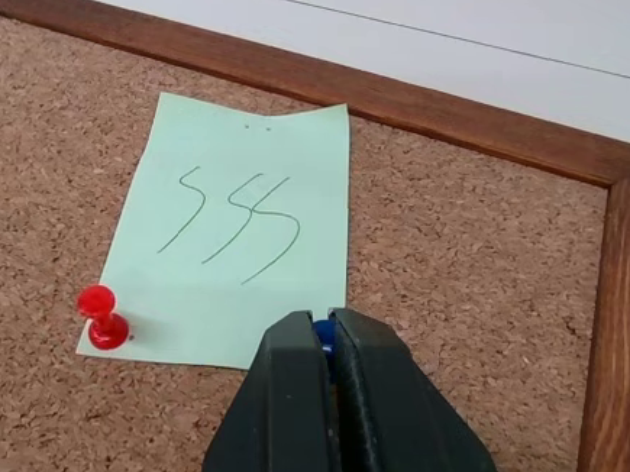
Operator: After exchanging the two side halves of this picture, would the left half contain the red pushpin?
Robot: No
Operator: Which way should I push the pale green note to get it closer to the red pushpin: left or right, from the camera's view?
Robot: Left
Operator: If you crop this photo from the bottom edge upward, is the pale green note the last of the two to be cut away, compared with the red pushpin?
Robot: Yes
Operator: Viewing this photo on a small screen that starts at the top and scrolls down, which of the red pushpin or the pale green note comes into view first?
Robot: The pale green note
